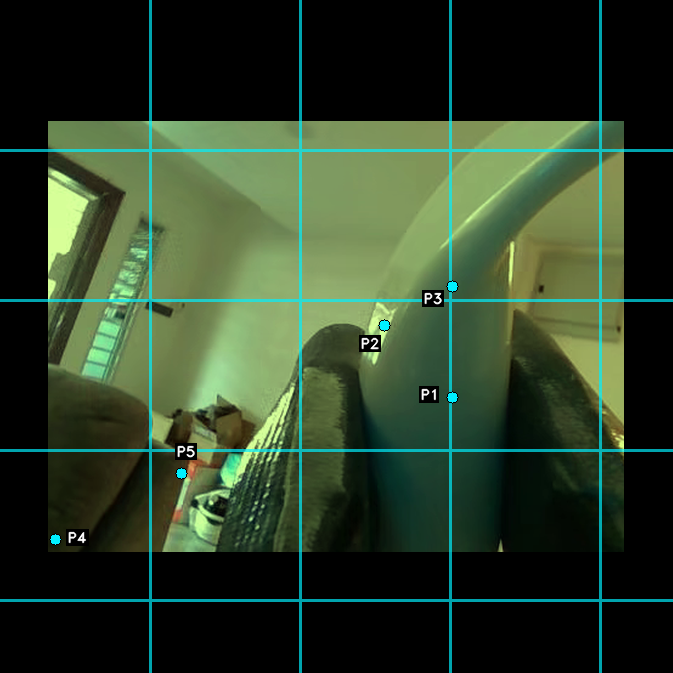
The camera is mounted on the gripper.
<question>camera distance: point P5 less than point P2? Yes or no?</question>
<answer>no</answer>
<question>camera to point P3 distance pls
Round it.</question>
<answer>6 centimetres</answer>
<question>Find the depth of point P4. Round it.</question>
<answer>83 centimetres</answer>
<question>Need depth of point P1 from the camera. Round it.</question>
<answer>6 centimetres</answer>
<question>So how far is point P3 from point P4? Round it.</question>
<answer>98 centimetres</answer>
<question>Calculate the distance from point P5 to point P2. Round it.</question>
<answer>97 centimetres</answer>
